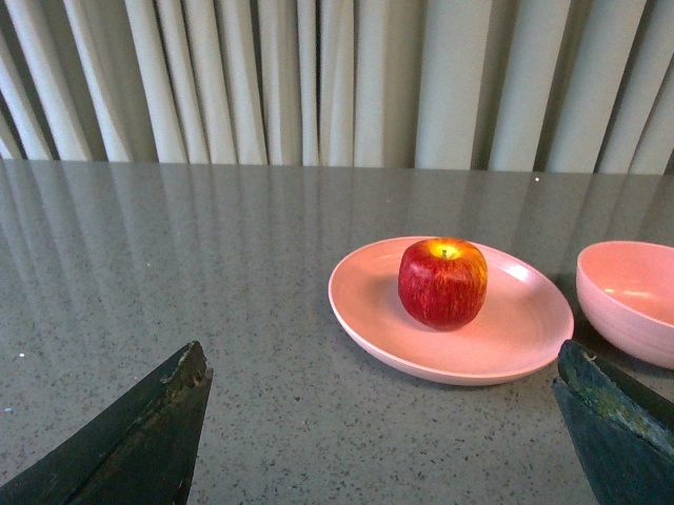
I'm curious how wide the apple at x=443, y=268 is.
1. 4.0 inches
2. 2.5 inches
2
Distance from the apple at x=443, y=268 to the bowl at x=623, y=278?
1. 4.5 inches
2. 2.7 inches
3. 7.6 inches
3
